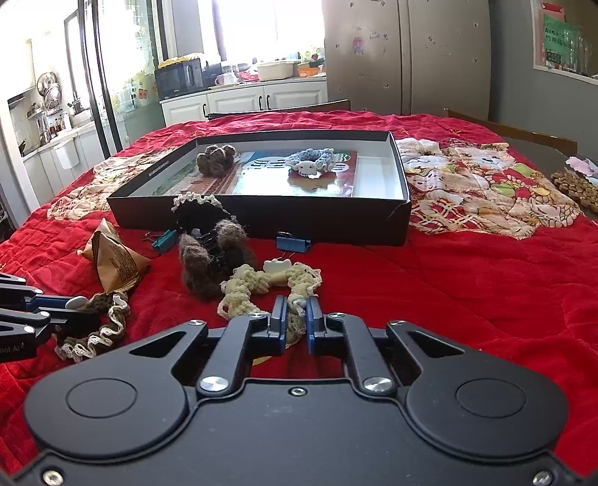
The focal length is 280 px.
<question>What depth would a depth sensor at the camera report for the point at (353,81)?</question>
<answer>The camera's distance to the point at (353,81) comes out to 49.3 inches.</answer>
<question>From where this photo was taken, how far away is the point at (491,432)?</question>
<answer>Measured from the camera, the point at (491,432) is 1.3 inches away.</answer>
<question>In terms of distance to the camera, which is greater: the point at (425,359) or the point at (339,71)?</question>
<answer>Comparing the point at (339,71) and the point at (425,359), the more distant object is the point at (339,71).</answer>
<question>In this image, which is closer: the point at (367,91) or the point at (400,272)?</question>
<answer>Weighing the point at (367,91) against the point at (400,272) for camera distance, the nearer is the point at (400,272).</answer>
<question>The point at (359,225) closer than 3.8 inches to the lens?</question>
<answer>nope</answer>
